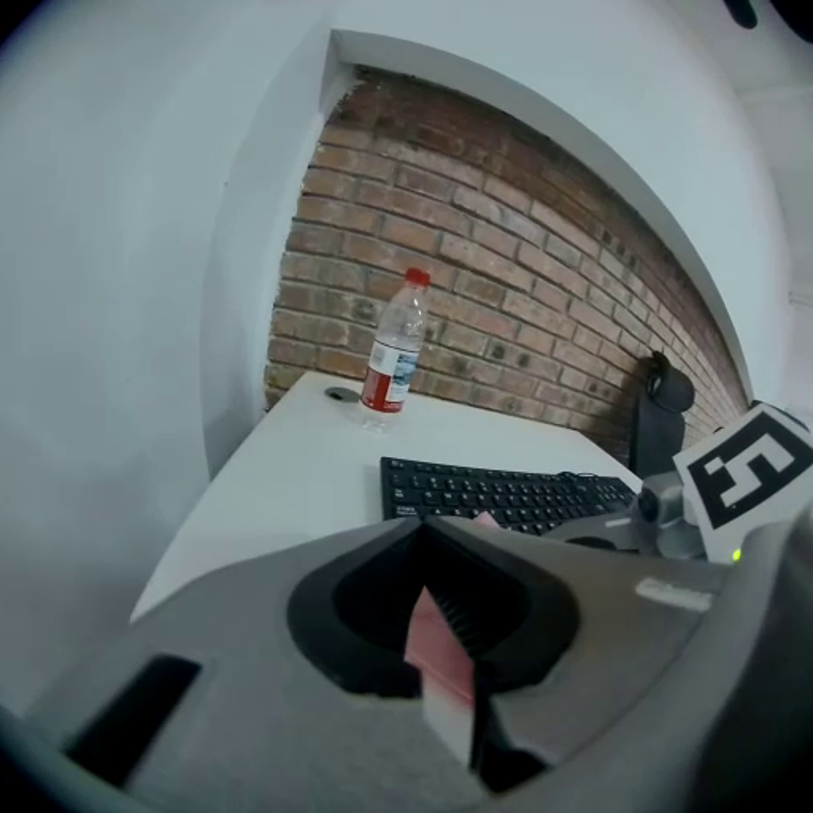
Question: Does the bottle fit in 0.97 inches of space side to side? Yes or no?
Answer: No

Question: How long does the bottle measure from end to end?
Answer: 8 inches

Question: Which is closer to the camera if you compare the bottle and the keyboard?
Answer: The keyboard

